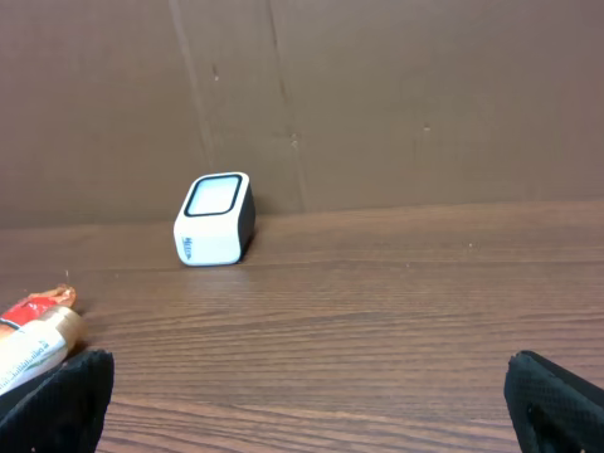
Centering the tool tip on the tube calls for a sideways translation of 10 in left.
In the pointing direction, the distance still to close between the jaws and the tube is 8 in.
